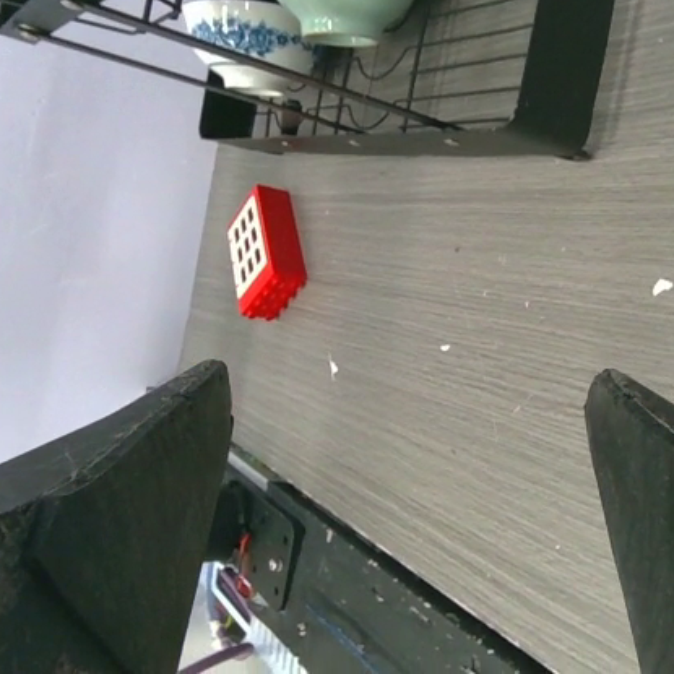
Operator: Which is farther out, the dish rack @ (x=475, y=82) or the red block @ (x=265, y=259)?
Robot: The red block.
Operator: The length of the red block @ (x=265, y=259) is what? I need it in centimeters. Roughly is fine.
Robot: 11 centimetres.
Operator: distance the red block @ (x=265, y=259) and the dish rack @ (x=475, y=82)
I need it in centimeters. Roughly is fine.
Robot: 23 centimetres.
